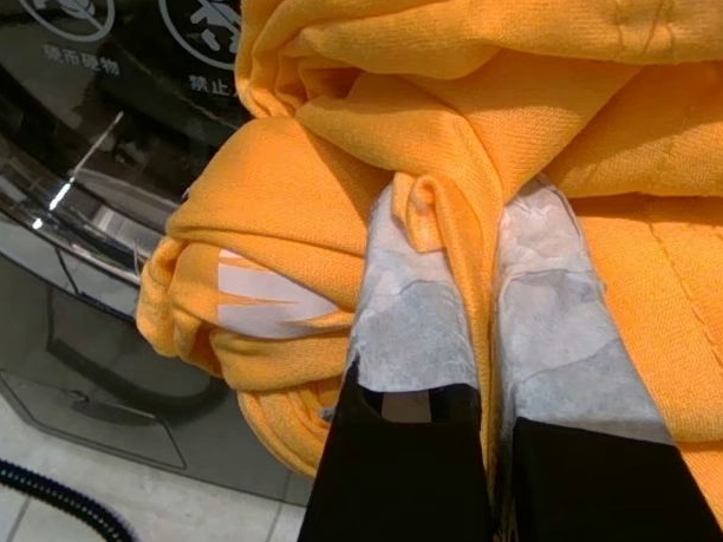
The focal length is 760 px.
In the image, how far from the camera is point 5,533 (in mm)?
742

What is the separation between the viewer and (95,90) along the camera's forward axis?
0.36 m

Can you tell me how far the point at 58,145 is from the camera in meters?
0.41

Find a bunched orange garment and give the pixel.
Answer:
[587, 21]

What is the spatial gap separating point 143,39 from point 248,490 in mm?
505

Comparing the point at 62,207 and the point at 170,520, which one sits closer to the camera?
the point at 62,207

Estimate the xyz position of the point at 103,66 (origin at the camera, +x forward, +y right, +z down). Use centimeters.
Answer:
(35.0, -11.8, -9.4)

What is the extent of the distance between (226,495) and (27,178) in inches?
16.76

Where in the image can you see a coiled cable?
(71, 502)

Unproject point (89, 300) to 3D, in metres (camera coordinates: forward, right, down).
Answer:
(0.497, -0.173, 0.018)

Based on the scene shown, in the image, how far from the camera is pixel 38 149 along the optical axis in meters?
0.41

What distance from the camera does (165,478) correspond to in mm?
768

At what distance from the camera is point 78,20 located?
1.087ft

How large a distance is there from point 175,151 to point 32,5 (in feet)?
0.30

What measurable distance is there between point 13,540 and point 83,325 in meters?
0.31

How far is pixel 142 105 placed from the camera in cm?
36.4

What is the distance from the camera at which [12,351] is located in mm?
628
